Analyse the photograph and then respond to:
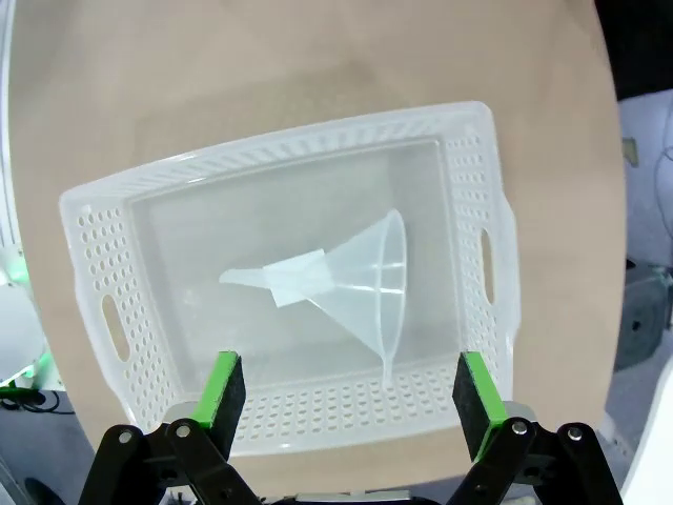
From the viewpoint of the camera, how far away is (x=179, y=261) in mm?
299

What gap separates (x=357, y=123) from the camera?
0.208 metres

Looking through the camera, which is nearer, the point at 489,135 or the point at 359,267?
the point at 489,135

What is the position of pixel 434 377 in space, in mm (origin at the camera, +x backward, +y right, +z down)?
(-305, 81, 101)

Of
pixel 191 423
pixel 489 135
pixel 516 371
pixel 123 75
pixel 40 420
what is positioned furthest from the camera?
pixel 40 420

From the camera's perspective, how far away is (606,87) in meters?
0.270

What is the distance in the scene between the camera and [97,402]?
328mm

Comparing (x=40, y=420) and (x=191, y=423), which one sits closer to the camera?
(x=191, y=423)

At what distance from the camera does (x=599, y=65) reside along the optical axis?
26.6cm

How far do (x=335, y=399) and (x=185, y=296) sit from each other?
152 millimetres

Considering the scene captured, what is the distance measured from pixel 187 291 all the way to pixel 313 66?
20.9 cm

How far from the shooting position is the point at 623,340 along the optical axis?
808mm

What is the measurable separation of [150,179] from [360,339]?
0.204 m

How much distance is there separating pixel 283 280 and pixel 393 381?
12.6 cm

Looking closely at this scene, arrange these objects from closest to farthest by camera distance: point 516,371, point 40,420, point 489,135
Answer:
point 489,135 < point 516,371 < point 40,420

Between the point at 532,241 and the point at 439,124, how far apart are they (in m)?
0.137

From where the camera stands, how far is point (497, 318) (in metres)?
0.248

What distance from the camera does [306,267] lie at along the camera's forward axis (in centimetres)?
30.1

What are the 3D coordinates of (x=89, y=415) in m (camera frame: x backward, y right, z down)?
(-0.332, -0.271, 0.172)

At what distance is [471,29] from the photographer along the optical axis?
0.262m

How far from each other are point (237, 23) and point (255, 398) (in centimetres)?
31.7

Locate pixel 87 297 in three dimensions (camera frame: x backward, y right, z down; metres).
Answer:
(-0.230, -0.177, 0.028)

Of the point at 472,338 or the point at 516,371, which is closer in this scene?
the point at 472,338
